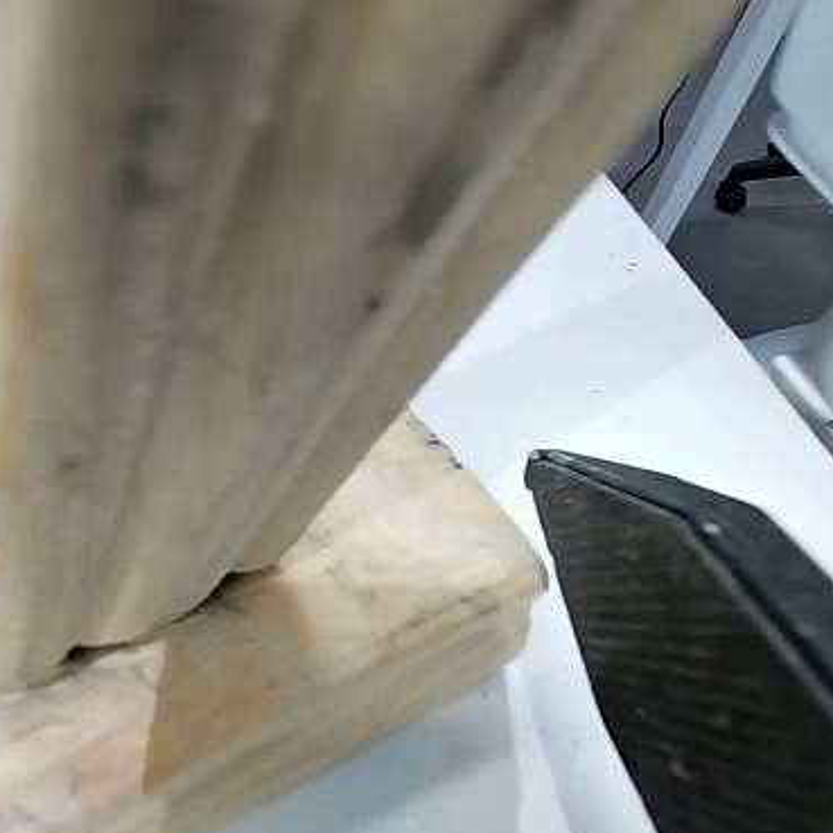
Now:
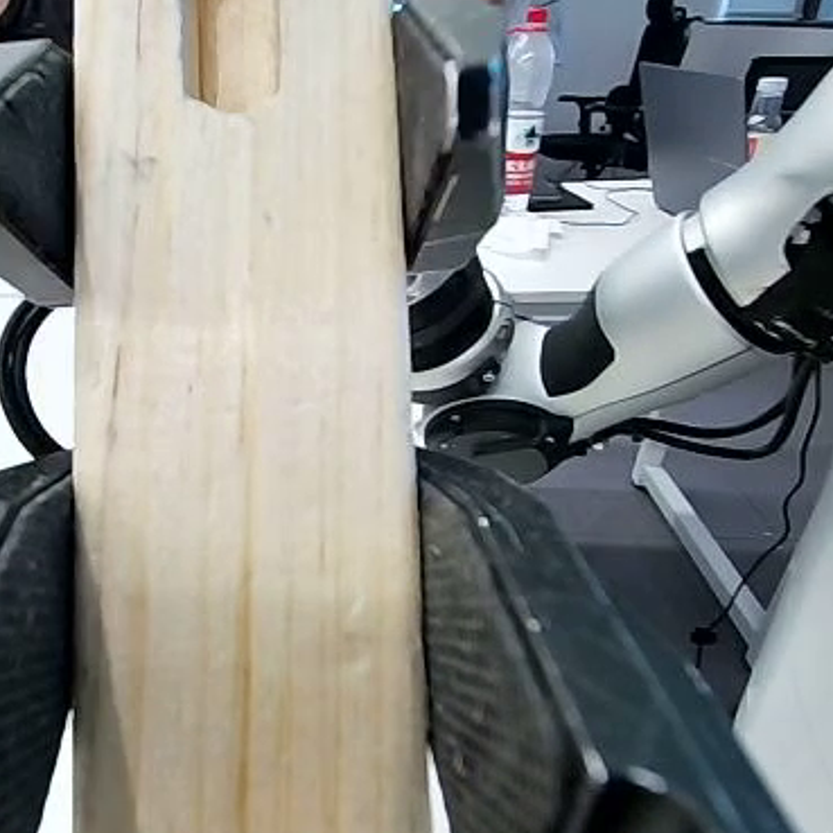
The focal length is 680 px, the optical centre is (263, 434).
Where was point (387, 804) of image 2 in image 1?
moved
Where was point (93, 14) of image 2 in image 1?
moved
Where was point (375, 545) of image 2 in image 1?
moved
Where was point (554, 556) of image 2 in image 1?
on the gripper
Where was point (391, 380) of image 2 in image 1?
moved
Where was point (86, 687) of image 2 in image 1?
on the gripper
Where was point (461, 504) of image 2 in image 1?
on the gripper
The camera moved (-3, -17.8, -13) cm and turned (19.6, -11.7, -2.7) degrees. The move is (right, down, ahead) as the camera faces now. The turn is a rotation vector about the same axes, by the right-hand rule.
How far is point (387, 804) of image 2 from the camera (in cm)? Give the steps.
In image 1: it moved, so can't triangulate
Depth: about 7.6 cm
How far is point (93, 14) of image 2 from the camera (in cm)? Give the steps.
In image 1: it moved, so can't triangulate
Depth: about 9.3 cm
